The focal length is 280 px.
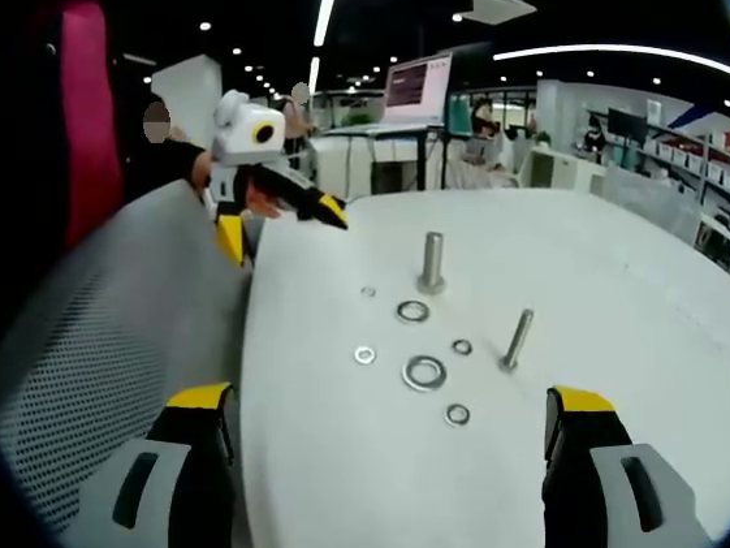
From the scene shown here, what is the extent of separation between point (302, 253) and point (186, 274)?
194mm

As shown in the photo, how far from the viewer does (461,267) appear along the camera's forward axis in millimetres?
352

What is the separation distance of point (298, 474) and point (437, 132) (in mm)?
830

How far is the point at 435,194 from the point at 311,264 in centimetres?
42.8

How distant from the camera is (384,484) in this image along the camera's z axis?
134 mm

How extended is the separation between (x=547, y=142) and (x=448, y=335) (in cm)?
418.0

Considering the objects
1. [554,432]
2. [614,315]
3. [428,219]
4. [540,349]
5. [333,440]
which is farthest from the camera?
[428,219]

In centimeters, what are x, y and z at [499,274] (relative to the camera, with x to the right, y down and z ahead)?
(17.5, 0.0, 33.3)

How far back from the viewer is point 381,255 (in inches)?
15.30

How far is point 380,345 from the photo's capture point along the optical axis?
242 millimetres

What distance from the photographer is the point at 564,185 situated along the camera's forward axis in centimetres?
267.3

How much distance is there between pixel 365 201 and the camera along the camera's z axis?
2.051 ft

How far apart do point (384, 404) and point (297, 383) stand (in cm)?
7.2

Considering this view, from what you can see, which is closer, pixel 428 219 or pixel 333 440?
pixel 333 440

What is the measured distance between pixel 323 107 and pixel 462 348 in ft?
16.66

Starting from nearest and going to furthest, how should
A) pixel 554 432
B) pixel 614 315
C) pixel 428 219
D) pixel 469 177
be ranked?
pixel 554 432 → pixel 614 315 → pixel 428 219 → pixel 469 177

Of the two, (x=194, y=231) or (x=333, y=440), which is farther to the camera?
(x=194, y=231)

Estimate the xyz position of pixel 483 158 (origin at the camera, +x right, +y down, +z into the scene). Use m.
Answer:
(1.050, -1.039, 2.158)

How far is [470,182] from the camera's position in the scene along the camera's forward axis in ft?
7.23

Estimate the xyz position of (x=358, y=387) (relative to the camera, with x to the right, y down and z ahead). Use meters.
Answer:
(-0.006, 0.088, 0.203)

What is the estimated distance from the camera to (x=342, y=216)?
0.34 m

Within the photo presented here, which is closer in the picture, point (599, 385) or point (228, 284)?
point (599, 385)

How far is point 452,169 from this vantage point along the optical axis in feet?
7.23
